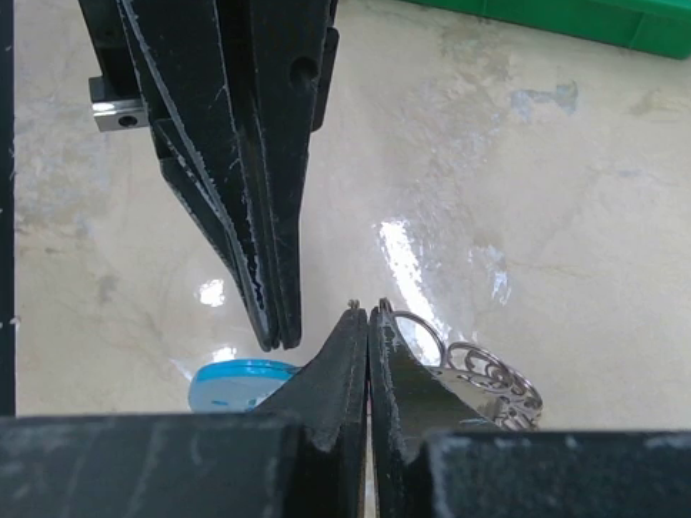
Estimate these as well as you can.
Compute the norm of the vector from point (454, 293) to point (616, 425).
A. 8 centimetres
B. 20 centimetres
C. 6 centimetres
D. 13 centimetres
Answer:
D
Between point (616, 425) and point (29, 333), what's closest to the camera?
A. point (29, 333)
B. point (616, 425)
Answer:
B
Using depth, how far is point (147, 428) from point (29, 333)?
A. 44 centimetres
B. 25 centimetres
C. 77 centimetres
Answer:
A
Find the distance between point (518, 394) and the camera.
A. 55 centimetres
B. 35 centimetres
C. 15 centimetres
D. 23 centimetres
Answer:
B
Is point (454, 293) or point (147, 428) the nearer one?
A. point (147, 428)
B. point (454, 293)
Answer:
A
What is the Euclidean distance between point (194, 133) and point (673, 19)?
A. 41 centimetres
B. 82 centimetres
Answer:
A
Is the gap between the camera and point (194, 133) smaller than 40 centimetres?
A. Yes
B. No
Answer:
A
